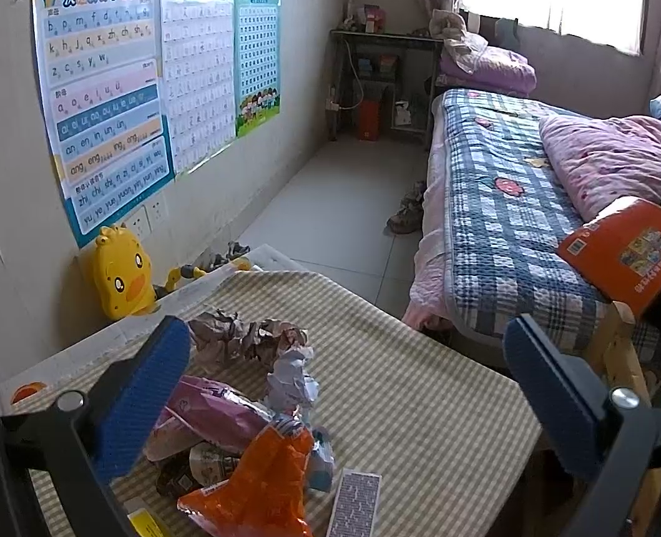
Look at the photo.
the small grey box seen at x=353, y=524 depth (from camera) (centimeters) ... 27.5
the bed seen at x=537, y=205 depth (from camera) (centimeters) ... 75.9
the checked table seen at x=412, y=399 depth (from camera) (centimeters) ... 43.8
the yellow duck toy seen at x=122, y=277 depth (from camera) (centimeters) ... 78.9
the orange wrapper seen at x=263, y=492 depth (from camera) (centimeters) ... 25.9
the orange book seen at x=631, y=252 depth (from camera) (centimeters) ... 48.9
